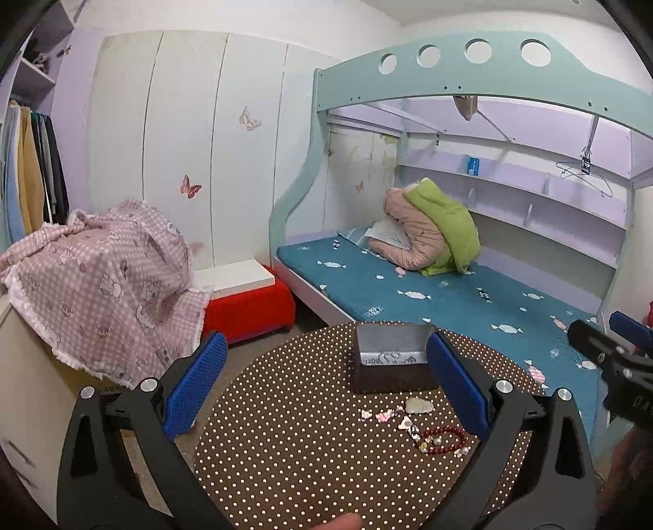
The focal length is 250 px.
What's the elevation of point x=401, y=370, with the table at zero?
54 millimeters
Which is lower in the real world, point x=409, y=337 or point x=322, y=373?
point x=322, y=373
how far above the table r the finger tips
229 millimeters
